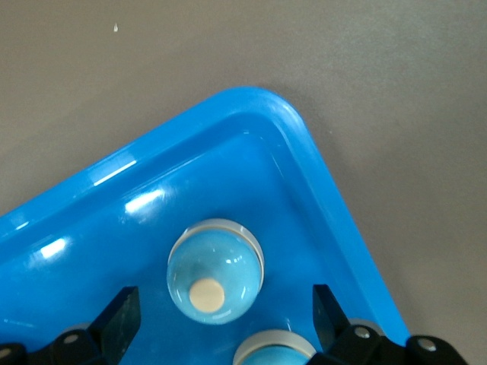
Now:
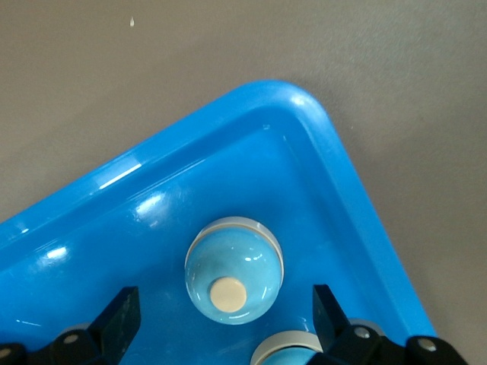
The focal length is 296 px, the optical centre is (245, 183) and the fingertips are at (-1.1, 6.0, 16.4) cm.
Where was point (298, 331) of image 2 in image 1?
[280, 331]
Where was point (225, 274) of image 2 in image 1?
[204, 275]
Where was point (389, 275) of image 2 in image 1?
[363, 277]
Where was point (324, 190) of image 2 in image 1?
[302, 194]
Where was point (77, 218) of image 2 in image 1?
[71, 215]
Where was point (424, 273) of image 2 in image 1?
[400, 274]
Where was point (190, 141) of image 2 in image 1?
[174, 143]
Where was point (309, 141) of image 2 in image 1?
[286, 147]
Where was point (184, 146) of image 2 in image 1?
[169, 148]
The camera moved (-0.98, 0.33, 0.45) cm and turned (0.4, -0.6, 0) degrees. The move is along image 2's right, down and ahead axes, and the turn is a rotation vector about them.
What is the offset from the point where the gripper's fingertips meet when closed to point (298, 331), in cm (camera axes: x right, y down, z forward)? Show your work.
Same point in image 1: (280, 331)
Lens distortion: small
Without the rotation = (280, 331) rotated by (-0.4, 0.6, 0) degrees = (283, 334)
Disparity in x = 283 - 298 = -15 px
Pixels from centre = 283 - 245 = 38 px
Depth = (focal length * move right - pixels from centre * move ahead) / disparity = (296 * (-0.98) - 38 * 0.45) / (-15) = (-290.08 - 17.1) / (-15) = -307.18 / (-15) = 20.5 cm
Right of the camera ≈ 3.7 cm
Down from the camera ≈ 10.4 cm
From the fingertips = (right, down, depth) - fingertips = (3.7, 10.4, 20.5) - (-1.1, 6.0, 16.4) = (4.8, 4.4, 4.1) cm
Between the fingers? no
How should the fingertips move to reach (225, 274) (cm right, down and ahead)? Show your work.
Same point in image 1: (204, 275)
Lens distortion: small
Without the rotation = (204, 275) rotated by (-0.4, 0.6, 0) degrees = (207, 277)
Disparity in x = 207 - 225 = -18 px
Pixels from centre = 207 - 245 = -38 px
Depth = (focal length * move right - pixels from centre * move ahead) / disparity = (296 * (-0.98) - (-38) * 0.45) / (-18) = (-290.08 - (-17.1)) / (-18) = -272.98 / (-18) = 15.2 cm
Right of the camera = (x - centre x) * depth / focal length = (225 - 245) * 15.2 / 296 = -1.0 cm
Down from the camera = (y - centre y) * depth / focal length = (274 - 183) * 15.2 / 296 = 4.7 cm
From the fingertips = (right, down, depth) - fingertips = (-1.0, 4.7, 15.2) - (-1.1, 6.0, 16.4) = (0.1, -1.3, -1.2) cm
Between the fingers? maybe
